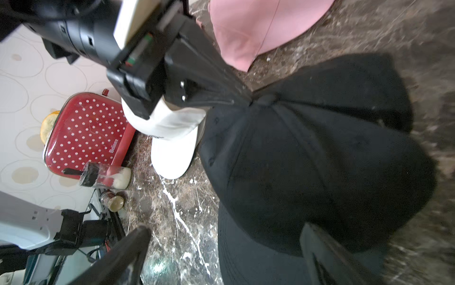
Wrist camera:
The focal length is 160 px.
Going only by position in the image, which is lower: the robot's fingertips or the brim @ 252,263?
The brim @ 252,263.

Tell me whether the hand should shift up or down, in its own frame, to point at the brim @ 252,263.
Down.

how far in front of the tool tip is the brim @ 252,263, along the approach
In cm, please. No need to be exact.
Approx. 4 centimeters.

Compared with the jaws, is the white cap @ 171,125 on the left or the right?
Left.

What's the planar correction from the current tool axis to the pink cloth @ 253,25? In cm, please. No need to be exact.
Right by 4 centimeters, up by 13 centimeters.

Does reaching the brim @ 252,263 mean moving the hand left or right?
Right.

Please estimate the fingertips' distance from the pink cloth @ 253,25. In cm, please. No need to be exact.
Approx. 29 centimeters.

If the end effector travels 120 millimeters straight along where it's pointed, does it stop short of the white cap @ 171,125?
Yes.

